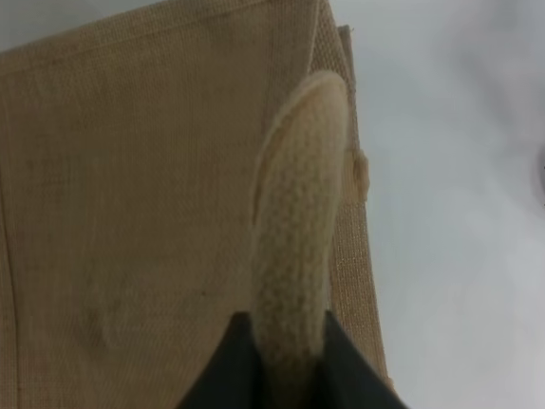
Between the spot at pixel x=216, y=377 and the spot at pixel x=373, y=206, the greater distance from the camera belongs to the spot at pixel x=373, y=206.
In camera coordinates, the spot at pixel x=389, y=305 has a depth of 0.369 m.
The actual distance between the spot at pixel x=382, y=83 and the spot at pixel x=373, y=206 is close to 0.082 m.
